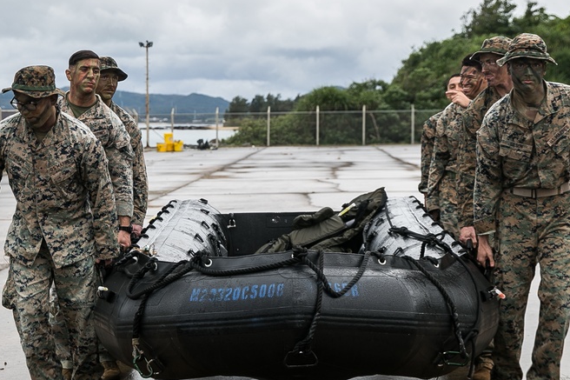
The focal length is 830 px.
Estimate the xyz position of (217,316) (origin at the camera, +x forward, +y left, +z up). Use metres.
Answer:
(3.78, 0.30, -0.57)

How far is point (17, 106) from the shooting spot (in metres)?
4.19

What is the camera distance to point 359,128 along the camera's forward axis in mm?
45243

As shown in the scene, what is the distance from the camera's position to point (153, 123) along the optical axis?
48.7m

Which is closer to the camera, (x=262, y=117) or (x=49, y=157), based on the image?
(x=49, y=157)

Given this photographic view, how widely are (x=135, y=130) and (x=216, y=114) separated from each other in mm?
39981

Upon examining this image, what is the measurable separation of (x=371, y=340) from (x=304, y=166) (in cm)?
2124

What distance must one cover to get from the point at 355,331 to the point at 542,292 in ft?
3.64

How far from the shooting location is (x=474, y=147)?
5.49 metres

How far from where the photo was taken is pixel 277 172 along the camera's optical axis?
874 inches

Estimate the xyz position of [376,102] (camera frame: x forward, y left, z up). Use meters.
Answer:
(47.20, -5.21, 4.98)

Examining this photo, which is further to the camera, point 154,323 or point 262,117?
point 262,117

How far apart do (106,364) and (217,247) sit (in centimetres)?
106

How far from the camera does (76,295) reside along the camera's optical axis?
4344 mm

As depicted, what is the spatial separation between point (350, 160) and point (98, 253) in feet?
79.2

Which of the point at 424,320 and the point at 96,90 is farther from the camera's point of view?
the point at 96,90

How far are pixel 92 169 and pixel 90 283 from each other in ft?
1.96

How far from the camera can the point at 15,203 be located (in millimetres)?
14677

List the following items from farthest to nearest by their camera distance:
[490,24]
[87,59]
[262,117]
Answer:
[490,24] → [262,117] → [87,59]

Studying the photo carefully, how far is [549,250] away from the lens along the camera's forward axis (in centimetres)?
426

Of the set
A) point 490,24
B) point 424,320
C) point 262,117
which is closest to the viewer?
point 424,320

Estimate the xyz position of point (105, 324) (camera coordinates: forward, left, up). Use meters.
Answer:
(4.08, 0.87, -0.65)

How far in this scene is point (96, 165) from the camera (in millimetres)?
4336
